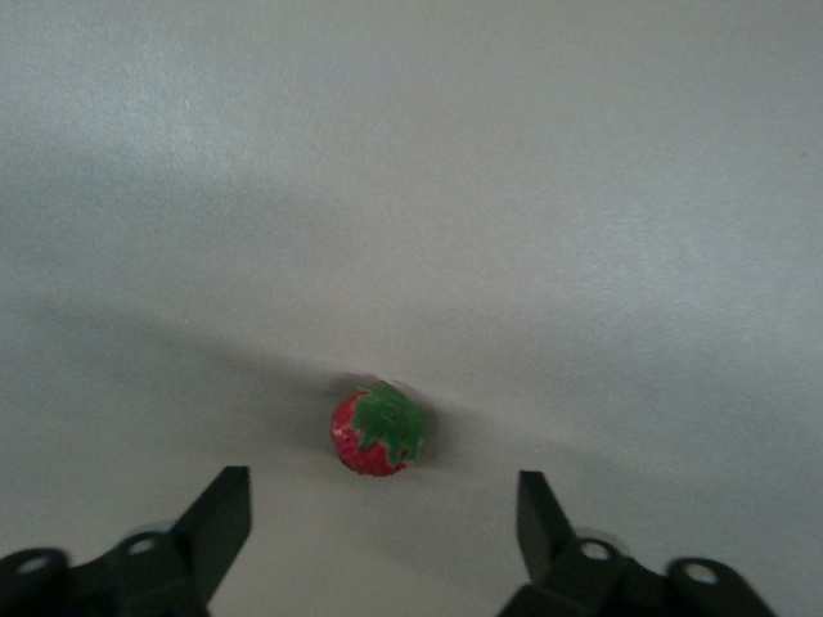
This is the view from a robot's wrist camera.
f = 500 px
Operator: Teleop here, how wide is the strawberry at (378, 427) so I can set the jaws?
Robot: 31 mm
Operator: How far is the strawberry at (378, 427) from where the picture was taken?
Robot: 161 mm
